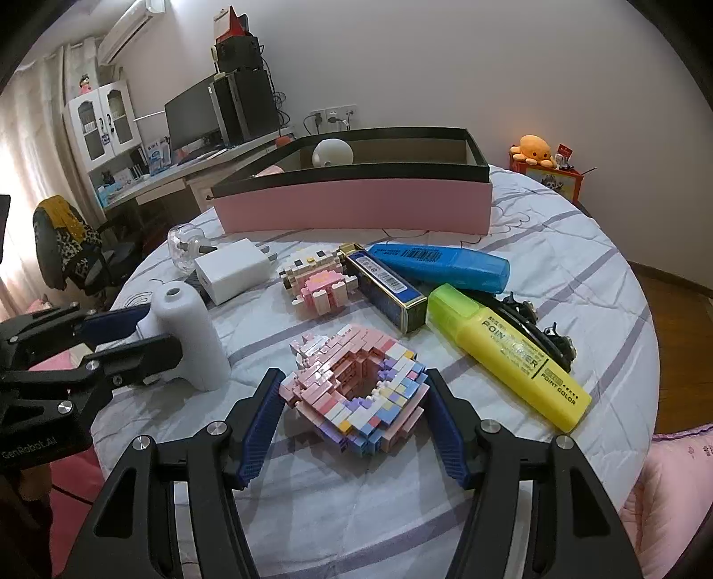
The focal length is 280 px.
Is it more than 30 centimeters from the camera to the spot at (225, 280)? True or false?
false
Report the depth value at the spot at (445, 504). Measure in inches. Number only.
3.0
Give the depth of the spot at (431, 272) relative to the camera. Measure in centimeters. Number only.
15.2
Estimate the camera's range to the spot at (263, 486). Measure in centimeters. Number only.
9.2
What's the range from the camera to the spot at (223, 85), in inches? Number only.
32.4
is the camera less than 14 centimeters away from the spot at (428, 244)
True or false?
false
